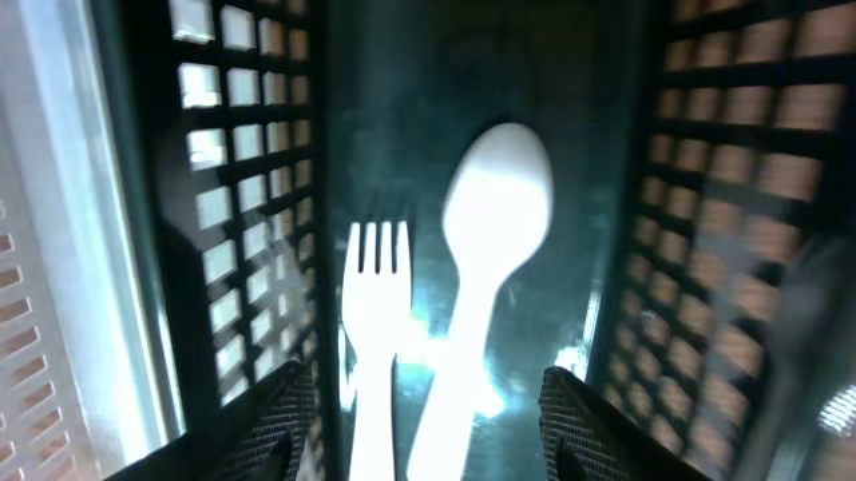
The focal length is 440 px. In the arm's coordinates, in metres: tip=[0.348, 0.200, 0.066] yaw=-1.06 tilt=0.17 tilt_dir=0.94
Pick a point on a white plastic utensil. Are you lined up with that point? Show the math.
White plastic utensil: at (512, 159)
Spot straight below the gripper: (437, 281)
Gap right in the picture: about 0.025 m
Gap up in the picture: about 0.046 m
Picture right, in the arm's axes = (cos(yaw), sin(yaw)) = (cos(-1.06), sin(-1.06)) = (0.489, -0.872)
Picture up, in the arm's axes = (-sin(yaw), cos(yaw)) = (0.872, 0.489)
Move = gap right * picture right + gap up * picture up = 0.025 * (0.489, -0.872) + 0.046 * (0.872, 0.489) = (0.052, 0.001) m
Goal = tip + move = (0.348, 0.200) + (0.052, 0.001) = (0.400, 0.201) m
Distance to move = sqrt(0.052^2 + 0.001^2) = 0.052 m
Lined up (within 0.02 m)? 0.052 >= 0.02, so no
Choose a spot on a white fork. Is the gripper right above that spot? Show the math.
White fork: at (376, 286)
Spot straight below the gripper: (437, 281)
Gap right in the picture: about -0.023 m
Gap up in the picture: about -0.002 m
Picture right, in the arm's axes = (cos(yaw), sin(yaw)) = (cos(-1.06), sin(-1.06)) = (0.489, -0.872)
Picture up, in the arm's axes = (-sin(yaw), cos(yaw)) = (0.872, 0.489)
Move = gap right * picture right + gap up * picture up = -0.023 * (0.489, -0.872) + (-0.002) * (0.872, 0.489) = (-0.013, 0.019) m
Goal = tip + move = (0.348, 0.200) + (-0.013, 0.019) = (0.335, 0.219) m
Distance to move = sqrt((-0.013)^2 + 0.019^2) = 0.023 m
Lined up (within 0.02 m)? 0.023 >= 0.02, so no
